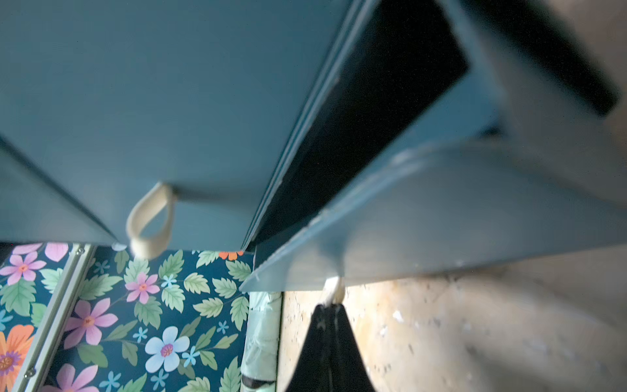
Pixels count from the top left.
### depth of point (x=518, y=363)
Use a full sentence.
Point (x=518, y=363) lies at roughly 70 millimeters from the camera.

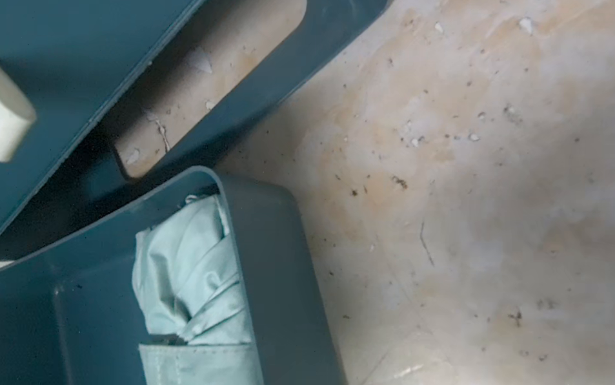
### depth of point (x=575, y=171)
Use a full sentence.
Point (x=575, y=171) lies at roughly 153 millimeters from the camera.

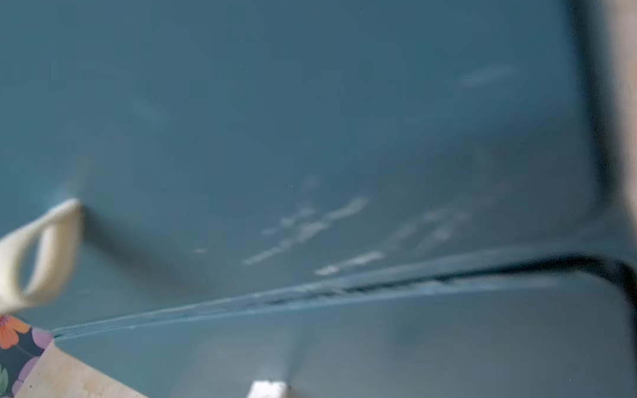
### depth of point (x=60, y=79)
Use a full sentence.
Point (x=60, y=79) lies at roughly 56 millimeters from the camera.

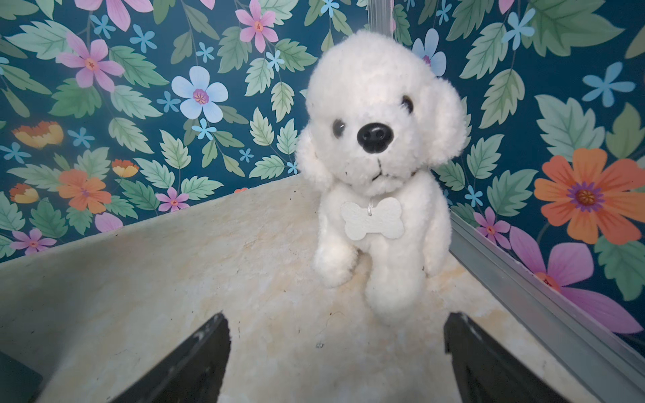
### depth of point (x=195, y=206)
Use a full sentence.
Point (x=195, y=206) lies at roughly 471 millimeters from the camera.

